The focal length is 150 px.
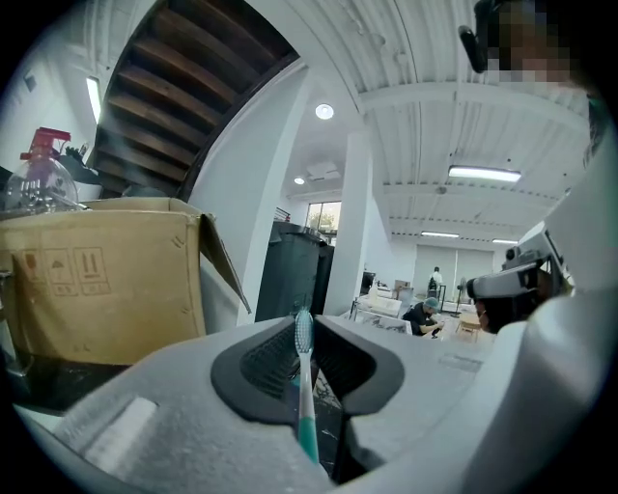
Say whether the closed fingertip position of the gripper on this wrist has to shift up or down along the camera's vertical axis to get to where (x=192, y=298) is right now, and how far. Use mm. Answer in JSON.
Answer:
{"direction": "down", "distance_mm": 43}

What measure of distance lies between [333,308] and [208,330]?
0.952 metres

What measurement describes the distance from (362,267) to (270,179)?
1.045 meters

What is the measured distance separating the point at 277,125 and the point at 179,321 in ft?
3.176

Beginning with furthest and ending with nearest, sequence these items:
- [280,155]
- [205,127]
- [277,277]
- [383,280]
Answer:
[383,280], [205,127], [277,277], [280,155]

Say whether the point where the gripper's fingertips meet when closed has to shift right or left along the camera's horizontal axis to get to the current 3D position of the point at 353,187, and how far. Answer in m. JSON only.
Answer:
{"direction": "right", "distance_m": 0.437}

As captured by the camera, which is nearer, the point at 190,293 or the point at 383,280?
the point at 190,293

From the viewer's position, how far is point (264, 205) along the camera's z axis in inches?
24.00

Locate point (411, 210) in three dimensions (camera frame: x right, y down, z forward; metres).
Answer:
(2.850, -0.931, 3.426)

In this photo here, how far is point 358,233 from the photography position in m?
1.197

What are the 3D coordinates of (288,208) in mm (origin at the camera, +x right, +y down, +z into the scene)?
(-962, -1850, 7309)

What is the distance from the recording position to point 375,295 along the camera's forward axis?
5.121 ft

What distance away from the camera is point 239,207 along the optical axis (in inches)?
27.03

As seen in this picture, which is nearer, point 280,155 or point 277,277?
point 280,155

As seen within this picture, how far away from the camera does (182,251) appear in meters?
0.184

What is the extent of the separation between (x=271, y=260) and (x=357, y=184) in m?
1.057

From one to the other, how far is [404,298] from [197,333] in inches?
233.81

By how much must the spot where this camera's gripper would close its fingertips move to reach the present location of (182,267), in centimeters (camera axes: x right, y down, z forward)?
(-20.5, -1.7, 8.0)

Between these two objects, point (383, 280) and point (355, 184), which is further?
point (383, 280)

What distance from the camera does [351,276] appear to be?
116.1cm

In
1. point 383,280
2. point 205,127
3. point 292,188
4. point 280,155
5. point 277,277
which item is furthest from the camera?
point 292,188

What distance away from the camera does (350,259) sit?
119.8cm

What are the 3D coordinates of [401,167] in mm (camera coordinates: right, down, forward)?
(1624, -1342, 2091)

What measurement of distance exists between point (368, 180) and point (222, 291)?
1.437 meters

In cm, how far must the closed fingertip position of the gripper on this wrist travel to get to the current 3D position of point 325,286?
136.9

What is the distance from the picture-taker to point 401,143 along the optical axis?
5.301ft

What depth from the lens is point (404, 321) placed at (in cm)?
87.9
